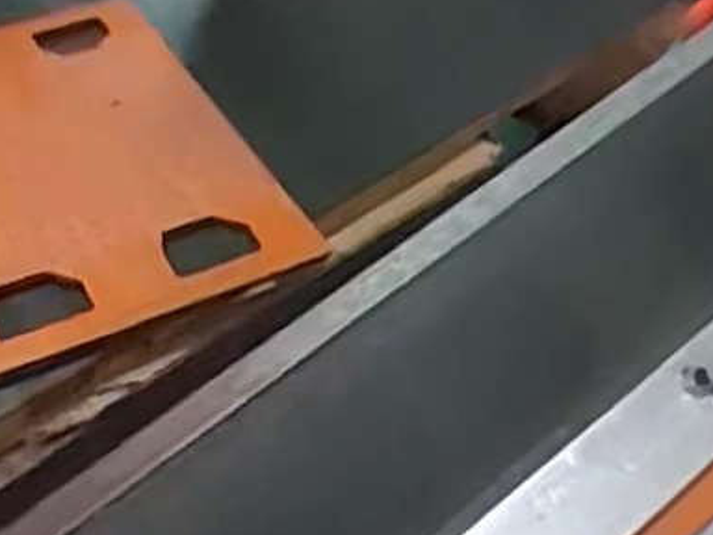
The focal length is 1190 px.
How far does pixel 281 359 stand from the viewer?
64.9 cm

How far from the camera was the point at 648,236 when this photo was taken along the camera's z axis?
80.3 cm

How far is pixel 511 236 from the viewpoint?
2.381 feet

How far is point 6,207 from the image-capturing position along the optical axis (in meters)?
1.16

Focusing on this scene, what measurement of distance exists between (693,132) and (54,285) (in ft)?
1.41

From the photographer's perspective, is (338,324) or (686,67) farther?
(686,67)

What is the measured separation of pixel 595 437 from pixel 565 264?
14.2 centimetres

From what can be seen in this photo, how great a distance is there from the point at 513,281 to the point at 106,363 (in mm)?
258

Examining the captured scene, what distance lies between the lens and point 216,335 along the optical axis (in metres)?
0.77

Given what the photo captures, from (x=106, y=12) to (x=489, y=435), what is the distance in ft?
1.50

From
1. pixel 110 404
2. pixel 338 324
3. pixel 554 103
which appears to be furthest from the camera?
pixel 554 103

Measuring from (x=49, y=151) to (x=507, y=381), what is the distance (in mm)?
495

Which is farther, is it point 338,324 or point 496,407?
point 496,407

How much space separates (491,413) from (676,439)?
0.590 ft

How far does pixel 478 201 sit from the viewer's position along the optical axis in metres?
0.72

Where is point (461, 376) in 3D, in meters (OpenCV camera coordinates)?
(0.070, 0.072, 0.788)

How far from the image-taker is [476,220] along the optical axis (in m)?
0.71

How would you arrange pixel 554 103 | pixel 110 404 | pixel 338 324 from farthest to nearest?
pixel 554 103
pixel 110 404
pixel 338 324

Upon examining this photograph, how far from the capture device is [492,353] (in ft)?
2.59

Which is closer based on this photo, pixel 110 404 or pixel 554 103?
pixel 110 404

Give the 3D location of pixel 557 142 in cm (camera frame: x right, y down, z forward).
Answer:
(12.5, -7.8, 73.1)

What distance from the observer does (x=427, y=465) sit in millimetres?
824

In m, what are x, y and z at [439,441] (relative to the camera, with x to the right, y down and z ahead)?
(0.057, 0.120, 0.816)
